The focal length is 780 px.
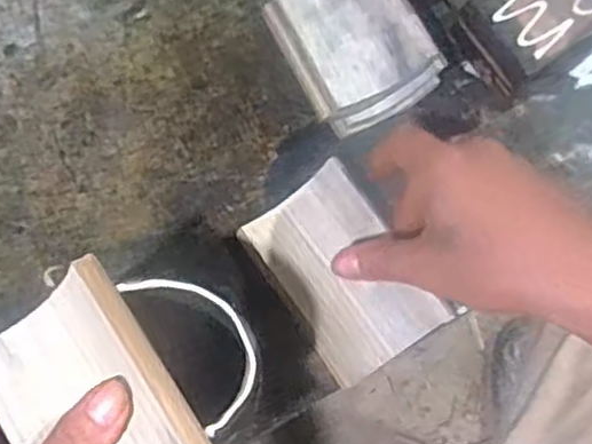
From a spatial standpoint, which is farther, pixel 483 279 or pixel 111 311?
pixel 483 279

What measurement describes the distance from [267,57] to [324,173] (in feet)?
0.31

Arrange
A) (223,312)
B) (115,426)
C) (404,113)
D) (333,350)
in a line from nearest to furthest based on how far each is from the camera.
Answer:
(115,426), (223,312), (333,350), (404,113)

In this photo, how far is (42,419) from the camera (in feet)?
1.09

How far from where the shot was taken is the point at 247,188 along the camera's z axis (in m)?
0.49

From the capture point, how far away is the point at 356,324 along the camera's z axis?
0.45 metres

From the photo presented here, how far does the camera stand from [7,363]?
1.115 feet

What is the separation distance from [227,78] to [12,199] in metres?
0.15

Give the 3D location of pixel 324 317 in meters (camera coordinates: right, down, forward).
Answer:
(0.017, 0.056, 0.454)

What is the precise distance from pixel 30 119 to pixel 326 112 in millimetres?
189

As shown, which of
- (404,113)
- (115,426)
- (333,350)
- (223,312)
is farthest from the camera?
(404,113)

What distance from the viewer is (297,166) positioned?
1.609 feet

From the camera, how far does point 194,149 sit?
49.2 centimetres

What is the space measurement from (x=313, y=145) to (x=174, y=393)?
220 mm

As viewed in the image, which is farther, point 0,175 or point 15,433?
point 0,175

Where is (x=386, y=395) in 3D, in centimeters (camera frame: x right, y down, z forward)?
(11.3, 21.8, 97.3)

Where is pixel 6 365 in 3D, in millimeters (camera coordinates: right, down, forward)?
(-129, 64, 339)

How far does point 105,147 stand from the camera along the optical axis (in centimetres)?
48.9

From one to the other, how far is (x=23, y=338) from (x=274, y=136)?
214mm

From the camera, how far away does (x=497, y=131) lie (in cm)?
50.1

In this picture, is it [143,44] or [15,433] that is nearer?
[15,433]

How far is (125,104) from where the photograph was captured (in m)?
0.50

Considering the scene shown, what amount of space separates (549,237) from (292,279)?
15.8 centimetres
